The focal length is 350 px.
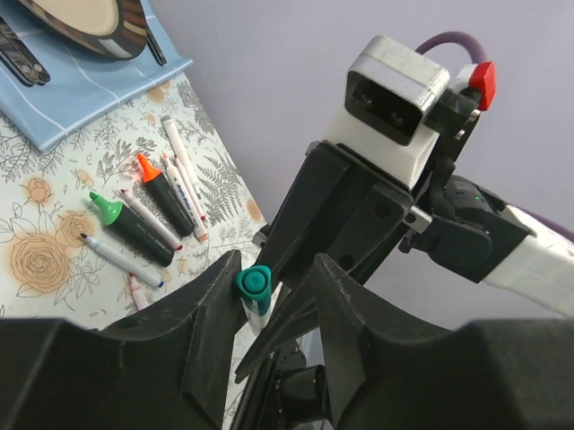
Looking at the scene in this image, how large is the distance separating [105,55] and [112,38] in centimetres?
4.5

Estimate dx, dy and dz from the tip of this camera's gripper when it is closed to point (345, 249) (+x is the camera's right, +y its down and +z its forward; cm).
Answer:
(3.6, -0.2, 3.5)

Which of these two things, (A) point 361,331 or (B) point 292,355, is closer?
(A) point 361,331

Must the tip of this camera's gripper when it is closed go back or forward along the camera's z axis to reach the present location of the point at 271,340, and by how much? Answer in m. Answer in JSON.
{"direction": "forward", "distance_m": 0.026}

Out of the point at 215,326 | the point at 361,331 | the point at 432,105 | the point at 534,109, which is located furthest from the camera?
the point at 534,109

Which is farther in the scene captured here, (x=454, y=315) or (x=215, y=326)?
(x=454, y=315)

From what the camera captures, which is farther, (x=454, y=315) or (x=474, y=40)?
(x=454, y=315)

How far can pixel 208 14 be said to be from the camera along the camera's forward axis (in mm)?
542

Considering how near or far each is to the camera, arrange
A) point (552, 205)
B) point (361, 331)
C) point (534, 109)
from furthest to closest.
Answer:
point (552, 205) → point (534, 109) → point (361, 331)

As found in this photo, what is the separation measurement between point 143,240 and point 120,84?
173 millimetres

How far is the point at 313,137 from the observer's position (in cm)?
58.5

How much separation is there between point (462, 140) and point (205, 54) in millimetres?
459

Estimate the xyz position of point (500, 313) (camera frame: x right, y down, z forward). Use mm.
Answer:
(416, 181, 657)

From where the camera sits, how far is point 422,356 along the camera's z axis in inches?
1.72

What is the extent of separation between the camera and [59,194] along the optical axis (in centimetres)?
27.4

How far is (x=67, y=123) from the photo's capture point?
0.948 feet

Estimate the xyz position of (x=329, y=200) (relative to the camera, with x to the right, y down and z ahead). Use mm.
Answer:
(27, -10, 193)

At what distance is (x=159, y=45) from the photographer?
0.491 meters

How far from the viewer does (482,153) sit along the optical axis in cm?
52.3

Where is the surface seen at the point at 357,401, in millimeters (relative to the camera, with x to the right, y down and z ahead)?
(15, 36, 69)

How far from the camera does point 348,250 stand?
18.4cm

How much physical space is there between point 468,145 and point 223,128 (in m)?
0.391

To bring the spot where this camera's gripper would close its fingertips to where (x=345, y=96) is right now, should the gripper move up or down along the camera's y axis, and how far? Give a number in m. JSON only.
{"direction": "up", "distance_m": 0.081}

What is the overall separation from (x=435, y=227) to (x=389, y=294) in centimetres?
47.3

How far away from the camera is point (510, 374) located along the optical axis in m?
0.031

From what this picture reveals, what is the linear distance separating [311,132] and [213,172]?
7.18 inches

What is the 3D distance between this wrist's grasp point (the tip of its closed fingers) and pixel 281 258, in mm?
40
